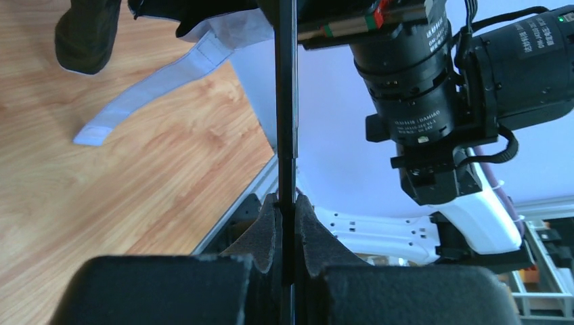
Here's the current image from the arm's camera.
The spot at pixel (x=541, y=294) is more remote from the camera than the spot at pixel (x=95, y=271) by 122.8 inches.
The spot at pixel (x=122, y=95) is more remote from the camera than the spot at pixel (x=317, y=15) by 5.9 inches.
The spot at pixel (x=216, y=183) is more remote from the camera than the spot at pixel (x=493, y=221) by 7.2 inches.
The distance between the lens and the spot at pixel (x=16, y=294) is 10.2 inches.
As the crow flies, the spot at pixel (x=216, y=183) to the spot at pixel (x=95, y=271) is 19.2 inches.
